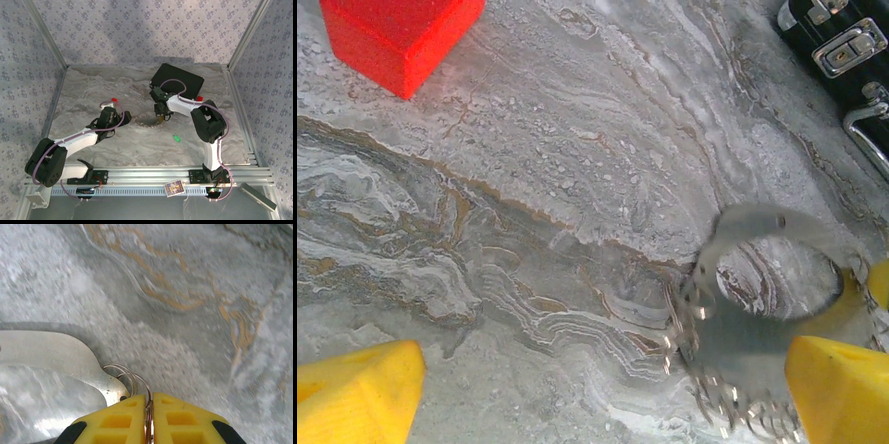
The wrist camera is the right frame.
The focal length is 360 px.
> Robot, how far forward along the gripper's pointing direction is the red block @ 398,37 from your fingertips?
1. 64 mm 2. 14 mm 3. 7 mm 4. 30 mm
1. 64 mm
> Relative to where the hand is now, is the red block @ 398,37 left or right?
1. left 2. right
1. left
